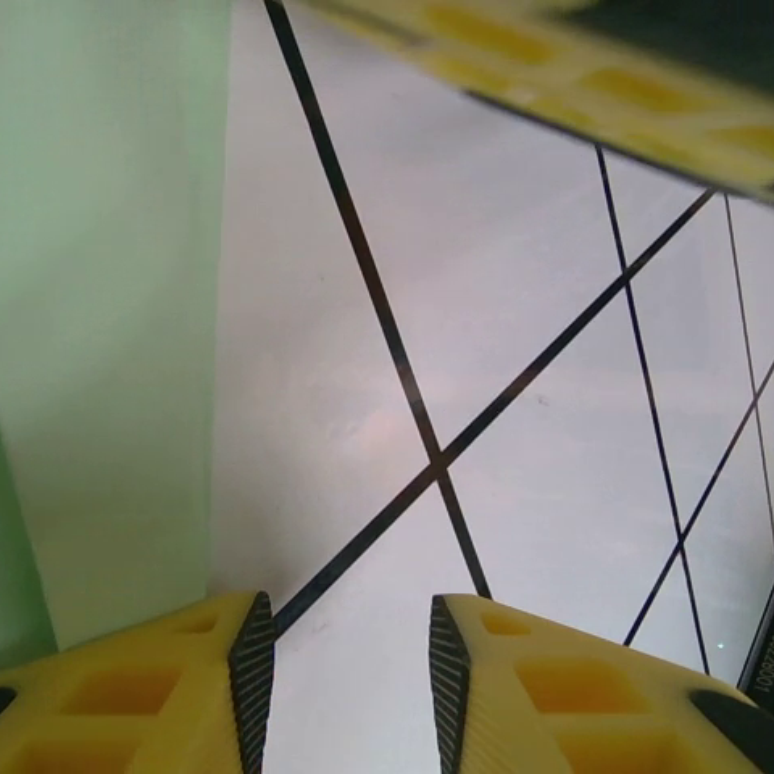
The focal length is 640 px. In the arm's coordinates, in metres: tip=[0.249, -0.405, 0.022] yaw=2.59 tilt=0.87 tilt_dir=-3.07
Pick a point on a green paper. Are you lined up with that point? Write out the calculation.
Green paper: at (70, 116)
Where the gripper would land if lowered straight down: (285, 598)
Error right in the image ≈ -0.035 m
Error up in the image ≈ 0.069 m
Image right, in the arm's axes = (cos(yaw), sin(yaw)) = (cos(2.59), sin(2.59)) = (-0.852, 0.524)
Image up, in the arm's axes = (-sin(yaw), cos(yaw)) = (-0.524, -0.852)
Move = error right × image right + error up × image up = -0.035 × (-0.852, 0.524) + 0.069 × (-0.524, -0.852) = (-0.006, -0.077) m
Target = tip + move = (0.249, -0.405) + (-0.006, -0.077) = (0.243, -0.482) m
Distance to move = √((-0.006)² + (-0.077)²) = 0.077 m
Lined up (within 0.02 m)? 0.077 ≥ 0.02, so no
